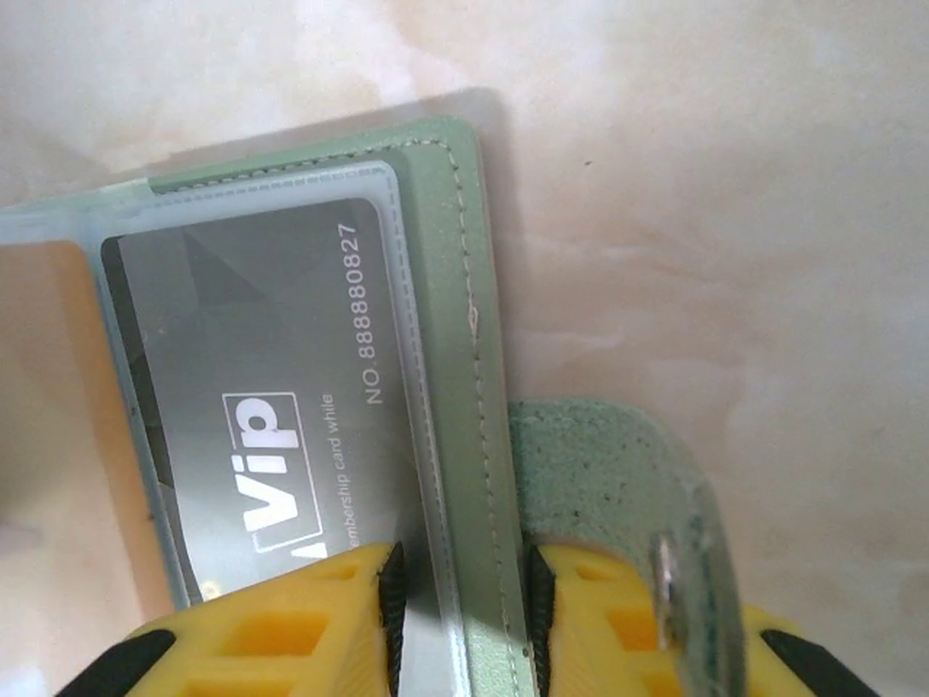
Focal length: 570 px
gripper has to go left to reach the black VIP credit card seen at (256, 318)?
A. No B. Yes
B
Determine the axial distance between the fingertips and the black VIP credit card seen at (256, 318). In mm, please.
13 mm
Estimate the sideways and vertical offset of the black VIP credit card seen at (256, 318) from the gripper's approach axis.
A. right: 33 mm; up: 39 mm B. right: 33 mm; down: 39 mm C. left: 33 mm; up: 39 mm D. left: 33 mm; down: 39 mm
C
